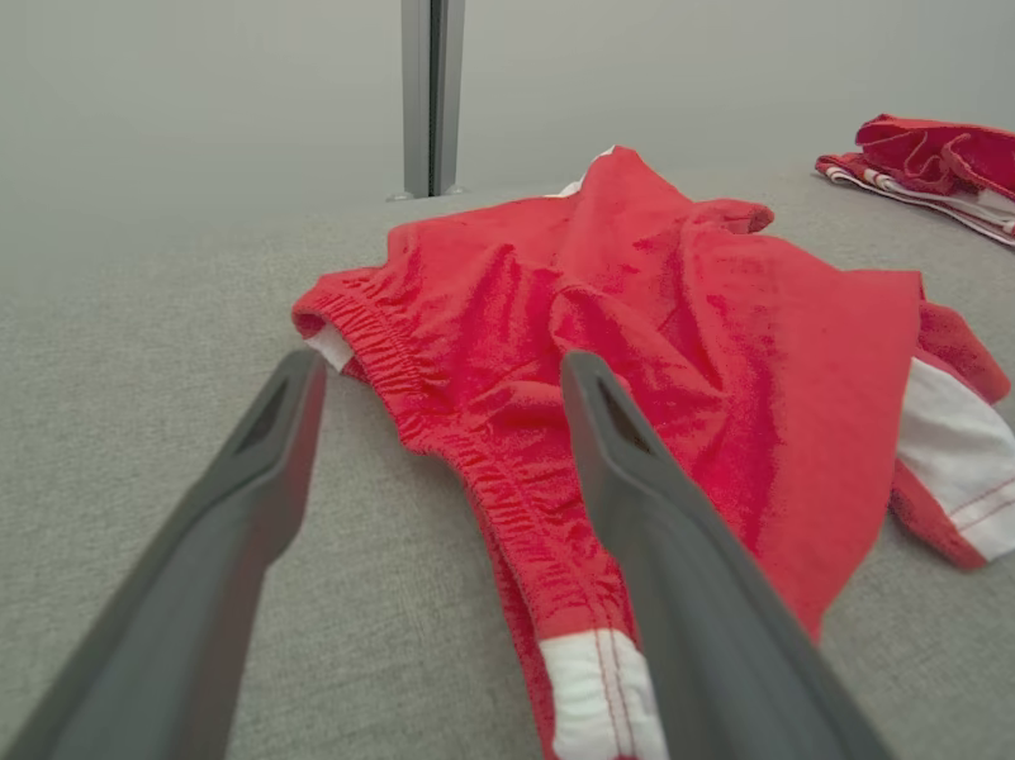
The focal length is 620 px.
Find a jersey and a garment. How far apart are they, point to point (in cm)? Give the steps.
Jersey: at (983, 174), depth ≈ 39.1 cm
Garment: at (731, 331), depth ≈ 21.4 cm
Gap across the image ≈ 26.3 cm
Depth gap = 39.1 − 21.4 = 17.7 cm
Straight-line distance = √(gap across the image² + depth gap²) = √(26.3² + 17.7²) = 31.7 cm
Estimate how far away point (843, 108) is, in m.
0.853
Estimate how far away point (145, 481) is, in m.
0.210
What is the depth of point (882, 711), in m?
0.162
